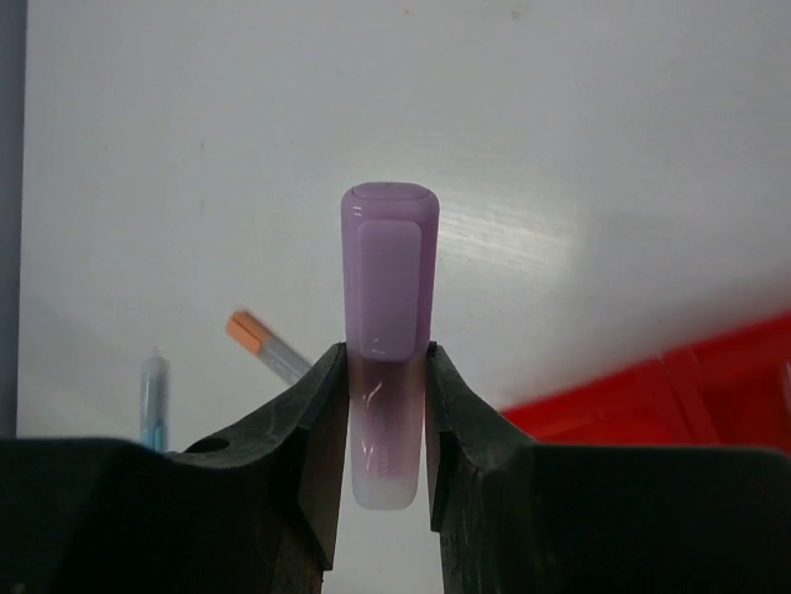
Q: need width of the marker at (388, 219)
A: ~2.1 cm.
